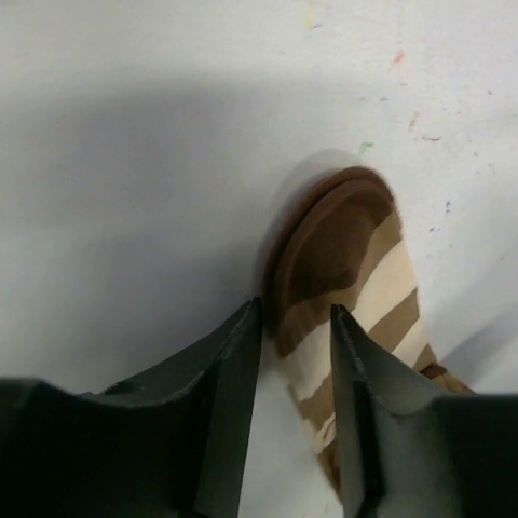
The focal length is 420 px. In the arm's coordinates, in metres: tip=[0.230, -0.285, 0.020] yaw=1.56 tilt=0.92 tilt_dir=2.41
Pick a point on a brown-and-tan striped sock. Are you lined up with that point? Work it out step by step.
Brown-and-tan striped sock: at (338, 253)
Where the gripper would land if lowered straight down: (286, 308)
Offset right in the image ~ 0.023 m
Offset up in the image ~ 0.017 m
Image right, in the arm's axes = (cos(yaw), sin(yaw)) = (cos(1.56), sin(1.56)) = (0.011, 1.000)
Image up, in the arm's axes = (-sin(yaw), cos(yaw)) = (-1.000, 0.011)
Move = offset right * image right + offset up * image up = 0.023 * (0.011, 1.000) + 0.017 * (-1.000, 0.011) = (-0.017, 0.023) m
New position = tip + move = (0.230, -0.285) + (-0.017, 0.023) = (0.213, -0.262) m
Distance to move = sqrt((-0.017)**2 + 0.023**2) = 0.029 m
Lined up (within 0.02 m)? 0.029 >= 0.02, so no
